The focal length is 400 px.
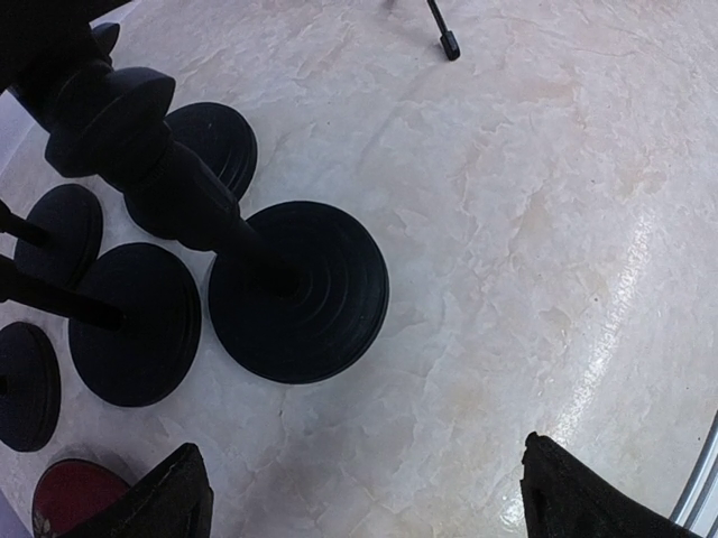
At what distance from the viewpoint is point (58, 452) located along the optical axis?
227 mm

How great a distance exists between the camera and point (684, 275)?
20.4cm

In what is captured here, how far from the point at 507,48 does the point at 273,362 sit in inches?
11.46

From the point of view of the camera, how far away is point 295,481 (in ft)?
0.673

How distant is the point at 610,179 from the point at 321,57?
9.43 inches

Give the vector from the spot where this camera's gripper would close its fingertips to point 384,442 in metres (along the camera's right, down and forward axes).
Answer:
(0.012, 0.045, 0.112)

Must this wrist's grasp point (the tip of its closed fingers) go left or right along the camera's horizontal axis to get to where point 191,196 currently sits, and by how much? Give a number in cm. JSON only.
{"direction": "left", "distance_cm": 5.0}

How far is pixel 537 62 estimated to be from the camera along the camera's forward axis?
26.4cm

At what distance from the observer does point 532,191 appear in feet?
0.771

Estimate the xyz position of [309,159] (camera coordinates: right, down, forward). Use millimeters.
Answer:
(-35, -75, 263)

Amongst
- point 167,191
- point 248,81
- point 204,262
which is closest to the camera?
point 167,191

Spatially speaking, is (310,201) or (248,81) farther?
(248,81)

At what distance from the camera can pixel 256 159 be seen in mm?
268

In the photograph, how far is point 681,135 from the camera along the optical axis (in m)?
0.231

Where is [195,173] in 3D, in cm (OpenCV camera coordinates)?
(-4.7, -2.8, 10.6)

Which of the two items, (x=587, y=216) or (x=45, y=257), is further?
(x=45, y=257)

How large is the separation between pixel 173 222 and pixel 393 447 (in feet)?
0.540

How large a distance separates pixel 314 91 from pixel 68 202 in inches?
8.88

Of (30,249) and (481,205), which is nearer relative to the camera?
(481,205)

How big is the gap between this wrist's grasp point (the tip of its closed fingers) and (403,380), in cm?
12.3

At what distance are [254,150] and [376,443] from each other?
208 mm

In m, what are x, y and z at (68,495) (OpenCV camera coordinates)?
(-0.212, 0.165, 0.200)

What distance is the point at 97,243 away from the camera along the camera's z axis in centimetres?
26.6

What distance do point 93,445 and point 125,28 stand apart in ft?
1.492

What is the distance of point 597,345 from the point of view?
203 mm

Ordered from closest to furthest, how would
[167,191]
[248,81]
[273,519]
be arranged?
[167,191] → [273,519] → [248,81]

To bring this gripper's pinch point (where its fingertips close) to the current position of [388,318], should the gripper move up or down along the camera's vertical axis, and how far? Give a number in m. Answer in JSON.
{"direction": "up", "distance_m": 0.023}
